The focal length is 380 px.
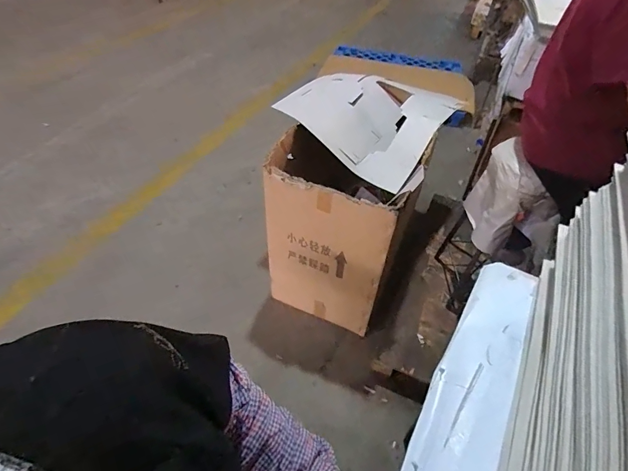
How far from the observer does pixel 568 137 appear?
1054 mm

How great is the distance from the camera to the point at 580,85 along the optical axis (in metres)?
0.959

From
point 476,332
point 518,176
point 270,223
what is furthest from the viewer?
point 270,223

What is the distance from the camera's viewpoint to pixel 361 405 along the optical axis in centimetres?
150.4

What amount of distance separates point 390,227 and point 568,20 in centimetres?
73.8

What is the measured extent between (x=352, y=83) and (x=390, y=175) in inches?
19.20

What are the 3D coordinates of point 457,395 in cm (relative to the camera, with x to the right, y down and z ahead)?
(20.9, 23.2, 54.4)

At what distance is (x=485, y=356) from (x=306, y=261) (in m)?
0.975

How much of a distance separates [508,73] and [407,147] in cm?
77.6

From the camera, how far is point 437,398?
1.819ft

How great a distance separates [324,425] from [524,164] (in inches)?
47.25

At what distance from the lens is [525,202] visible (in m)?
1.206

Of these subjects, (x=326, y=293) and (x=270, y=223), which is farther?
(x=326, y=293)

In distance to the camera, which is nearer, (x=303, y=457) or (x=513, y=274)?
(x=303, y=457)

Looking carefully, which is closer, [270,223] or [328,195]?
[328,195]

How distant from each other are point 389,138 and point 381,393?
41.77 inches

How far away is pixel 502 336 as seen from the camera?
609 millimetres

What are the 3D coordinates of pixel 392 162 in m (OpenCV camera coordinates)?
(0.310, -0.289, 1.459)

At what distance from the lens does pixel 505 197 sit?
1.244 metres

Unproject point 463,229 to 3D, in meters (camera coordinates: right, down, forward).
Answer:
(0.774, -0.032, 1.920)

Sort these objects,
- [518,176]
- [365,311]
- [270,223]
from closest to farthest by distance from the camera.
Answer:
[518,176]
[270,223]
[365,311]

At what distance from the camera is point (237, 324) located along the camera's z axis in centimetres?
171.5

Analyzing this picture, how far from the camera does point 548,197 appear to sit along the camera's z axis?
1204 millimetres
